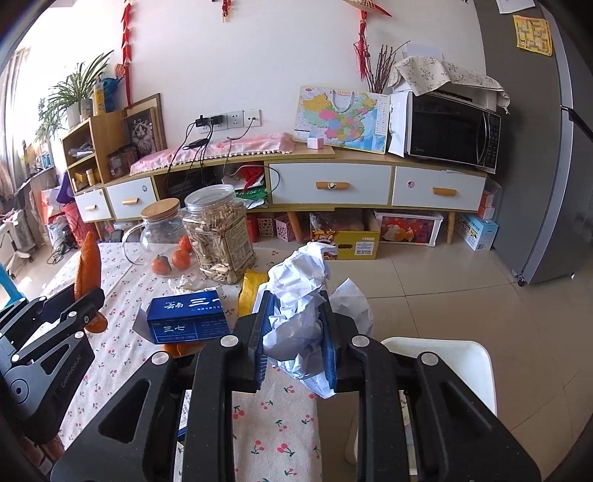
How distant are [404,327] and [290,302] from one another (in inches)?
26.88

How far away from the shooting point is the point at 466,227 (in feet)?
3.230

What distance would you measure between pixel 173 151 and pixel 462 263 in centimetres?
145.8

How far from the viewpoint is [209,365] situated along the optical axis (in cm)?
6.1

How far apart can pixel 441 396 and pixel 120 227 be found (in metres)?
1.462

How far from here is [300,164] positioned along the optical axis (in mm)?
824

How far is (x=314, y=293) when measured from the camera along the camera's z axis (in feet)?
0.330

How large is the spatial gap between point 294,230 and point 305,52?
860 millimetres

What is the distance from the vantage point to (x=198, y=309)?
0.271 metres

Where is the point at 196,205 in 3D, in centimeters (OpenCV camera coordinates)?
(-15.0, -5.4, 31.8)

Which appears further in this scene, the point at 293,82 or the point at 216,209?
the point at 293,82

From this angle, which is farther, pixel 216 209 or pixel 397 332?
pixel 397 332

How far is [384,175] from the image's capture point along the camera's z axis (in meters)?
0.815

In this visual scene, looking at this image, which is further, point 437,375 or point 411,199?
point 411,199

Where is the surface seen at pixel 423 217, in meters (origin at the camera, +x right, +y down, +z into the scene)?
(0.573, -0.111, 0.922)

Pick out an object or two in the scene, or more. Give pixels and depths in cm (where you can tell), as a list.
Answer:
- bin (445, 356)
- blue carton (185, 315): 25.6 cm
- crumpled white paper wad (300, 297): 9.7 cm

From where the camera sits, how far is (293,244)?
105.8 centimetres

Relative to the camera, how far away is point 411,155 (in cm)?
71.9
